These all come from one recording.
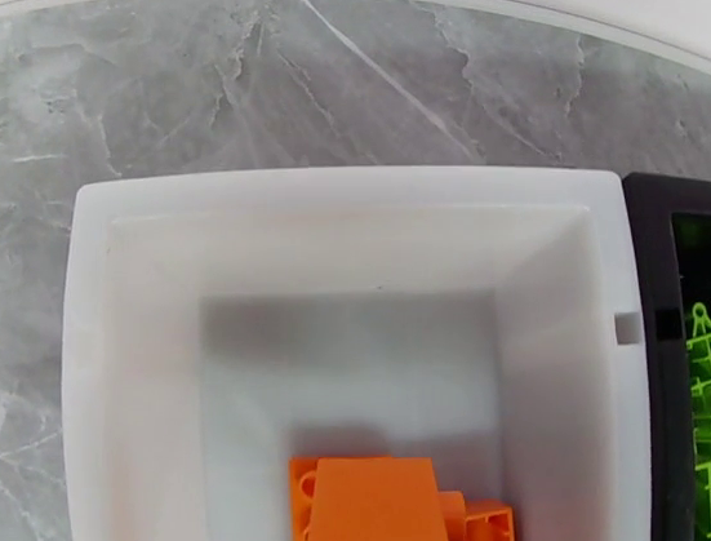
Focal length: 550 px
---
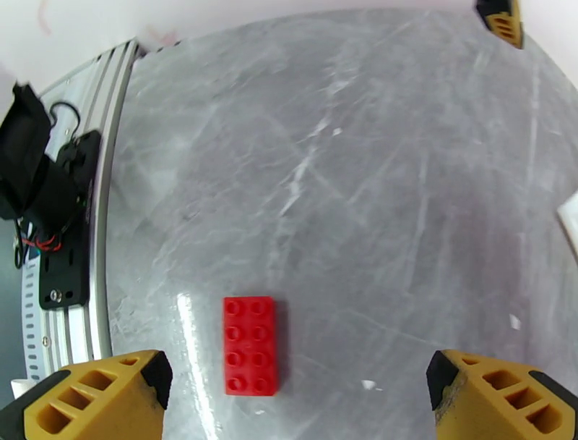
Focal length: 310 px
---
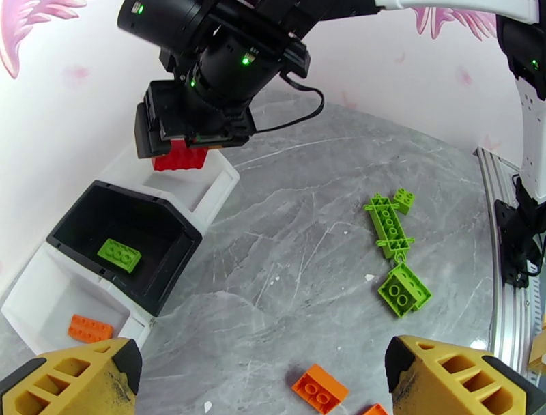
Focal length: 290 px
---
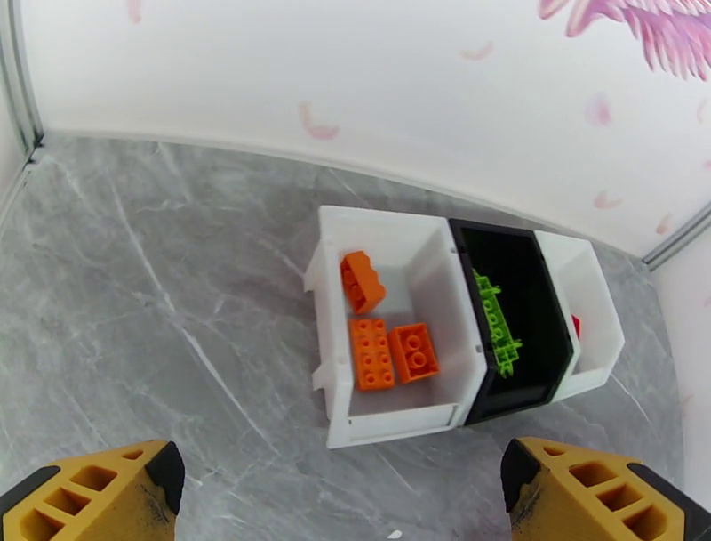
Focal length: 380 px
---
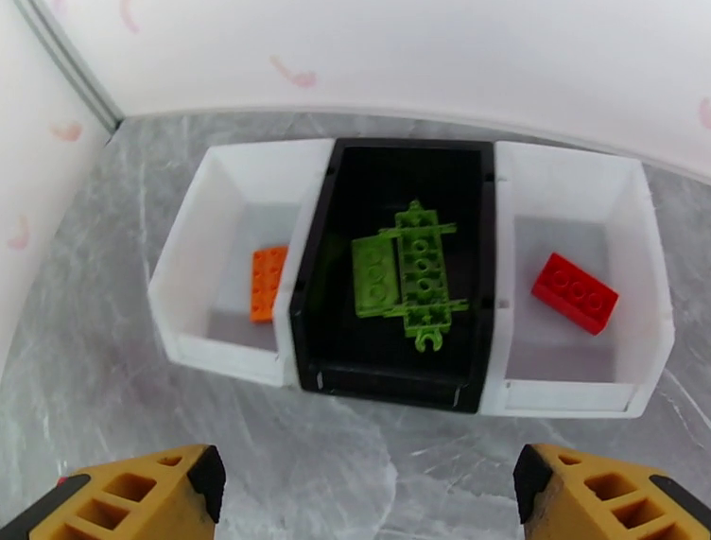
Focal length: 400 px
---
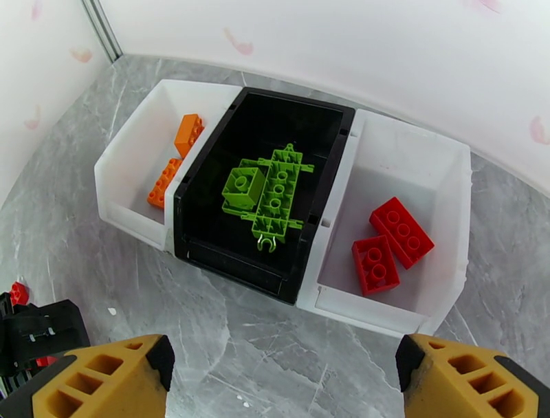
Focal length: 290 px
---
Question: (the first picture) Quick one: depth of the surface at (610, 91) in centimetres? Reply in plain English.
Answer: The surface at (610, 91) is at a depth of 20.2 cm.

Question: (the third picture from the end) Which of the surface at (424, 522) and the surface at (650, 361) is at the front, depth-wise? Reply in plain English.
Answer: Between the surface at (424, 522) and the surface at (650, 361), the lens is nearest to the surface at (424, 522).

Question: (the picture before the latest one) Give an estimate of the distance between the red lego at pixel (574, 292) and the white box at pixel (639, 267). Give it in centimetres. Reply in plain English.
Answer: Straight-line distance, the red lego at pixel (574, 292) to the white box at pixel (639, 267): 5.6 cm.

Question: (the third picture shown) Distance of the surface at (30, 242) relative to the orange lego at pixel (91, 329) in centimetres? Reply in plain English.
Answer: Going straight from the orange lego at pixel (91, 329) to the surface at (30, 242) covers 25.0 cm.

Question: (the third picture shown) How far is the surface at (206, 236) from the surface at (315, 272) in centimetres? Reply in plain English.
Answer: Between the surface at (206, 236) and the surface at (315, 272), the distance is 15.6 cm.

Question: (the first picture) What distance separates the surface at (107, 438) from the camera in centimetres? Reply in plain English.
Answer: The distance from the camera to the surface at (107, 438) comes out to 9.4 cm.

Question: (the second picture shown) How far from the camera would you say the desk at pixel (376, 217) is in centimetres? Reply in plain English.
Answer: Seen from the camera, the desk at pixel (376, 217) lies at a depth of 22.2 cm.

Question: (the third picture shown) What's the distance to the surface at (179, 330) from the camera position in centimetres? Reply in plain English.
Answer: By my estimate, the surface at (179, 330) is 30.2 cm from the camera.

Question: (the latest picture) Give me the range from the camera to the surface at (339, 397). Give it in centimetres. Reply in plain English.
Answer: Measured from the camera, the surface at (339, 397) is 21.3 cm away.

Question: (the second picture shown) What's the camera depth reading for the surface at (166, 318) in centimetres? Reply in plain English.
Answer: Measured from the camera, the surface at (166, 318) is 20.0 cm away.

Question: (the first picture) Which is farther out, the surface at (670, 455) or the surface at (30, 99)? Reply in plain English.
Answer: Between the surface at (670, 455) and the surface at (30, 99), the object deeper in the scene is the surface at (30, 99).

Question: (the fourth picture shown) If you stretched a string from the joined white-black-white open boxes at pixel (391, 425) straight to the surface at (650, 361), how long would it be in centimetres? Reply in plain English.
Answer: The straight-line distance between the joined white-black-white open boxes at pixel (391, 425) and the surface at (650, 361) is 55.1 cm.

